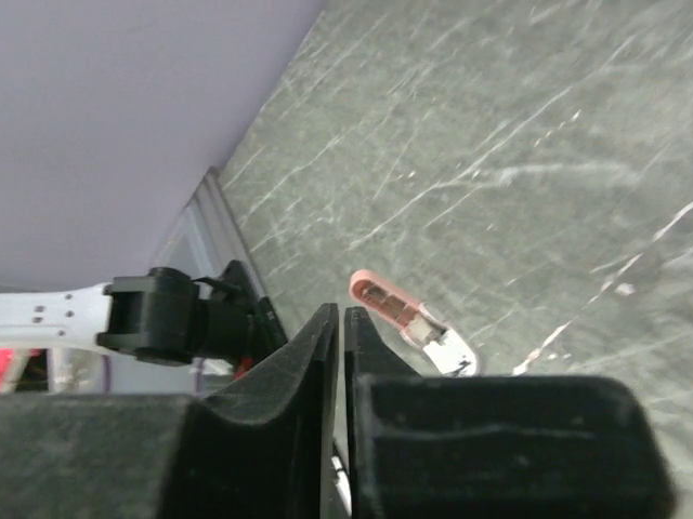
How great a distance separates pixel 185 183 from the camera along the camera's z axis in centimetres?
71.0

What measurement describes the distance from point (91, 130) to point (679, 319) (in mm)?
652

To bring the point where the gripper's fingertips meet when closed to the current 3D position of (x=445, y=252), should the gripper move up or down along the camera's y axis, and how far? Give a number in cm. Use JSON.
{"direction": "up", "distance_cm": 2.4}

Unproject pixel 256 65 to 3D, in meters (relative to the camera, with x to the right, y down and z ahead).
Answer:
(-0.123, -0.264, 0.638)

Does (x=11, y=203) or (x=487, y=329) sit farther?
(x=11, y=203)

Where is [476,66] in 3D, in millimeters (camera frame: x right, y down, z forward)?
(112, -166, 398)

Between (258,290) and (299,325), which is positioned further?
(258,290)

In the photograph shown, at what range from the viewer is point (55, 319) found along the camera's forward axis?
42.5 cm

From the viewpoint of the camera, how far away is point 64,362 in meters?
1.003

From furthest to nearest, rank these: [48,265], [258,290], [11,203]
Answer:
[48,265] > [11,203] > [258,290]

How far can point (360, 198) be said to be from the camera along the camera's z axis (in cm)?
46.5

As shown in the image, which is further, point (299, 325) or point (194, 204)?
point (194, 204)

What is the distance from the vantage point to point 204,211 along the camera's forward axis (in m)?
0.693

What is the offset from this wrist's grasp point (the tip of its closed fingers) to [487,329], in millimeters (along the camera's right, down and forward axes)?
(103, 32, 185)

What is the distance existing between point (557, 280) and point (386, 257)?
15.5 centimetres

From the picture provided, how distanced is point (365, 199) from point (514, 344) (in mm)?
208

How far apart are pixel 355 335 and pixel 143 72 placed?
1.961ft

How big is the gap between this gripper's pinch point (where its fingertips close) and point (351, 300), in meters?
0.290

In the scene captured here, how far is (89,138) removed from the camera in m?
0.612

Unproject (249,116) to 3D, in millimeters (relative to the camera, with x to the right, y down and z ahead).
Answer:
(-140, -208, 682)

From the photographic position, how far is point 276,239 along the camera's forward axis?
0.551m

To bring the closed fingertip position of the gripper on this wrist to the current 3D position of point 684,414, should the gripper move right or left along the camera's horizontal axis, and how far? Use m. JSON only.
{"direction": "right", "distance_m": 0.180}

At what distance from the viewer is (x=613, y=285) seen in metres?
0.281

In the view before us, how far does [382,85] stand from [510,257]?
0.244 m

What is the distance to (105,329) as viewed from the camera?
0.424m

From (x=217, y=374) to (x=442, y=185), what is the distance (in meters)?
0.347

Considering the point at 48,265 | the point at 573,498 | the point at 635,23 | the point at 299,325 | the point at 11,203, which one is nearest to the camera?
the point at 573,498
